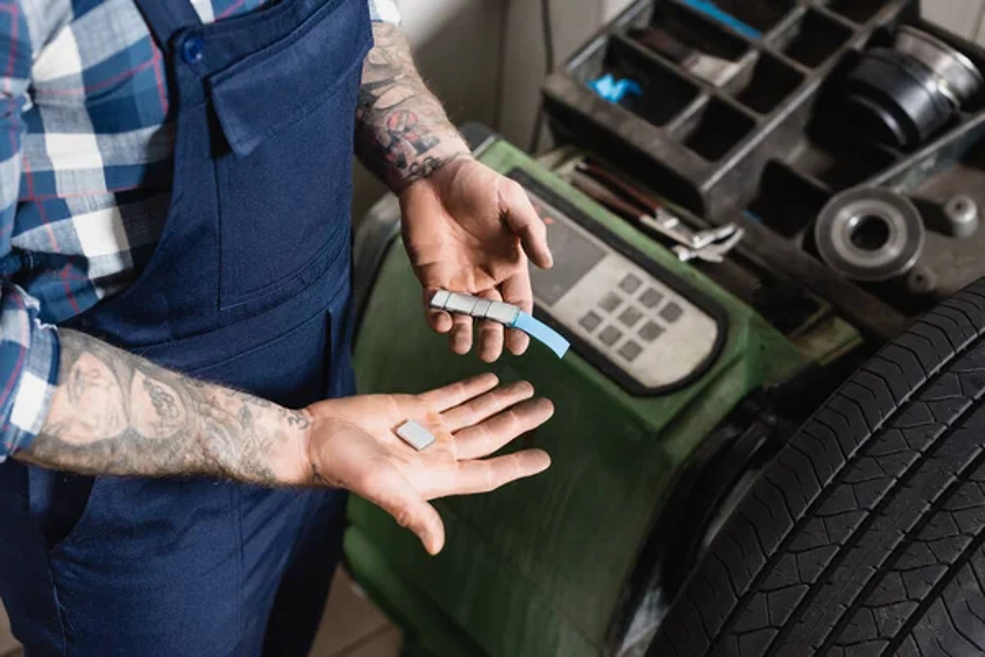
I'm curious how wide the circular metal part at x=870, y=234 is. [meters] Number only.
0.103
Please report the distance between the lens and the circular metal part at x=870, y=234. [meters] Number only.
1.461
